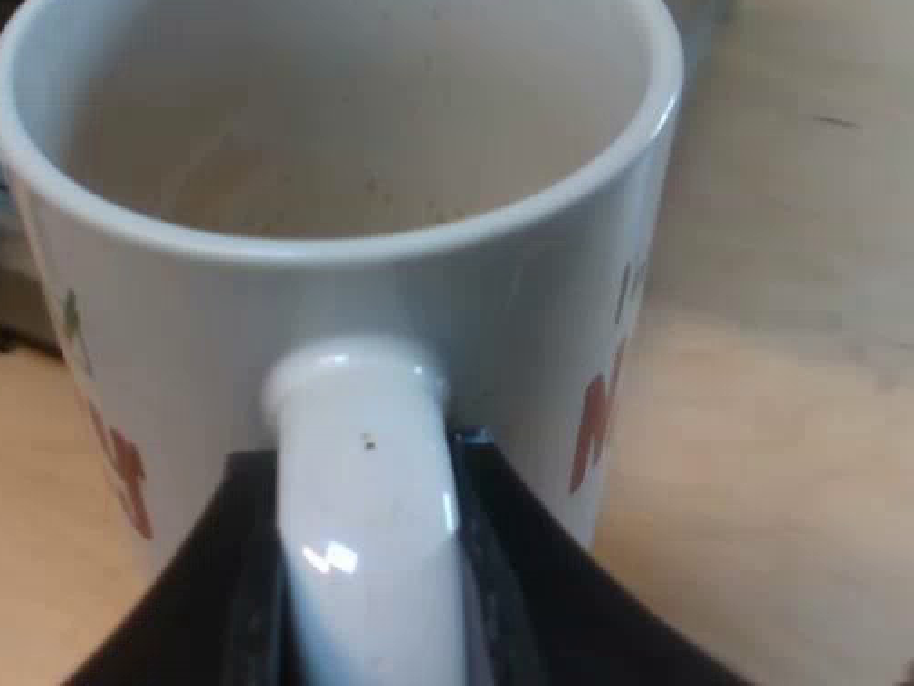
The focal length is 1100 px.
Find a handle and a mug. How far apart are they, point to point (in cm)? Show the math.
Handle: pixel (368, 514), depth ≈ 9.2 cm
Mug: pixel (332, 142), depth ≈ 18.3 cm
Gap across the image ≈ 4.2 cm
Depth gap = 18.3 − 9.2 = 9.1 cm
Distance = √(gap across the image² + depth gap²) = √(4.2² + 9.1²) = 10.0 cm
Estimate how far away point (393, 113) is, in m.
0.179
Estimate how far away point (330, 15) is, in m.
0.169
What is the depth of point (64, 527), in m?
0.355
